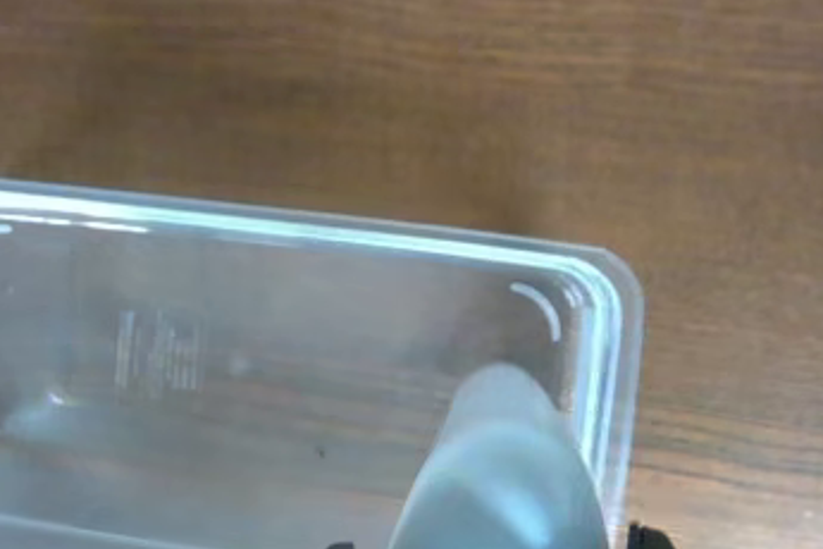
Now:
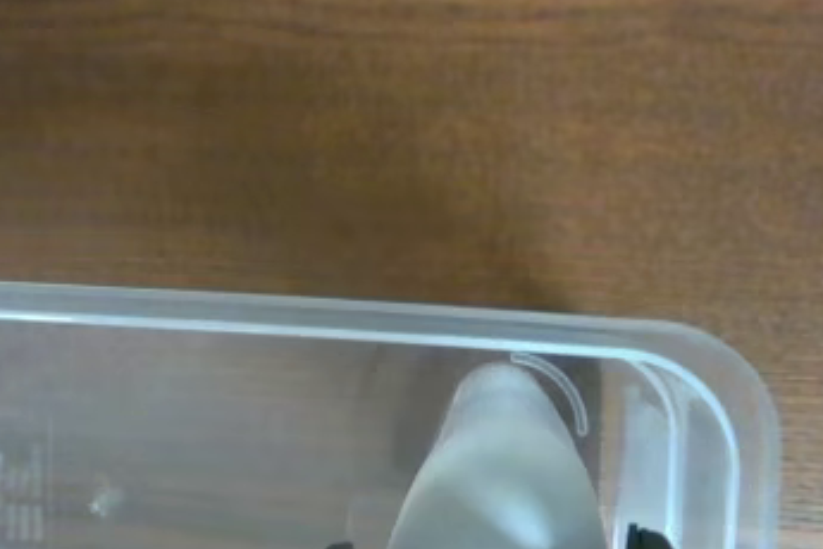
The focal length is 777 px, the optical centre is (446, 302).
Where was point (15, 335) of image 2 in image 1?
[188, 253]
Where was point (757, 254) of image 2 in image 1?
[676, 231]
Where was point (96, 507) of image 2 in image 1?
[232, 370]
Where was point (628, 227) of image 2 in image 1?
[594, 208]
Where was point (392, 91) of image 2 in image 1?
[447, 111]
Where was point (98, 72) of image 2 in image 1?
[256, 85]
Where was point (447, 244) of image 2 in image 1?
[476, 212]
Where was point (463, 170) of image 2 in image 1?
[490, 164]
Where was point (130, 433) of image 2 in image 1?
[259, 322]
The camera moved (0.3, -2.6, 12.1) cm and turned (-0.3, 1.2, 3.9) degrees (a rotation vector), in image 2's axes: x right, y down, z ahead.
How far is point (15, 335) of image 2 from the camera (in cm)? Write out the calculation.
Same point in image 1: (188, 253)
Lens distortion: small
Corrected for the turn = (188, 253) rotated by (0.3, -1.2, -3.9) degrees = (167, 267)
Shift in x = 167 - 15 = 152 px
Pixels from centre = 167 - 446 = -279 px
Depth = (focal length · move right - pixels from centre · move ahead) / shift = (777 · 0.3 - (-279) · 12.1) / 152 = (233.1 - (-3375.9)) / 152 = 3609 / 152 = 23.7 cm
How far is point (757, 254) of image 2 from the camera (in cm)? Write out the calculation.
Same point in image 1: (676, 231)
Lens distortion: small
Corrected for the turn = (676, 231) rotated by (0.3, -1.2, -3.9) degrees = (653, 212)
Shift in x = 653 - 757 = -104 px
Pixels from centre = 653 - 446 = 207 px
Depth = (focal length · move right - pixels from centre · move ahead) / shift = (777 · 0.3 - 207 · 12.1) / (-104) = (233.1 - 2504.7) / (-104) = -2271.6 / (-104) = 21.8 cm
